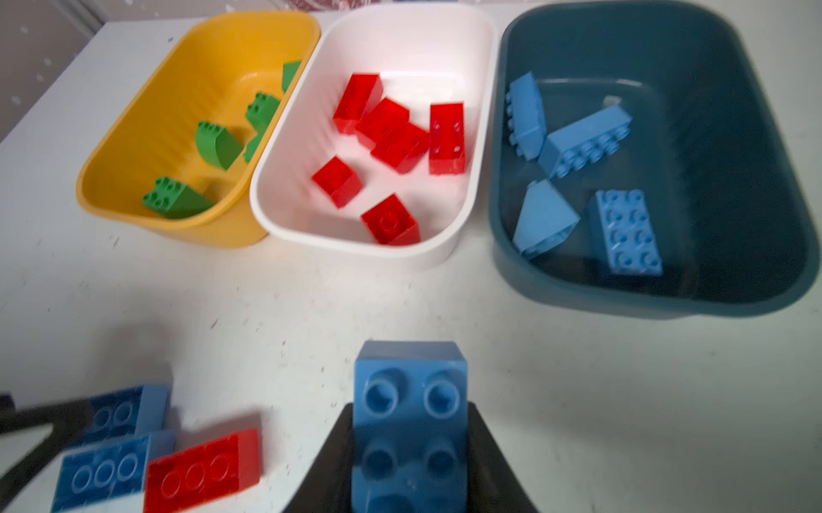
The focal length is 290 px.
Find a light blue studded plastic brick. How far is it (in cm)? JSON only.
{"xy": [409, 474], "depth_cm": 7.6}
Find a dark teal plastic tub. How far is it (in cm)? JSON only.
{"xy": [657, 56], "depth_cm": 25.1}
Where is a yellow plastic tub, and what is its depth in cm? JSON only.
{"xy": [224, 63], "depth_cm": 34.2}
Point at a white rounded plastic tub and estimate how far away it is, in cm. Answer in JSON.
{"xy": [429, 47], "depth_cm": 29.7}
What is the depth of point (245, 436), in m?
0.189
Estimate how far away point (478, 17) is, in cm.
25.6
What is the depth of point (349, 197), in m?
0.266
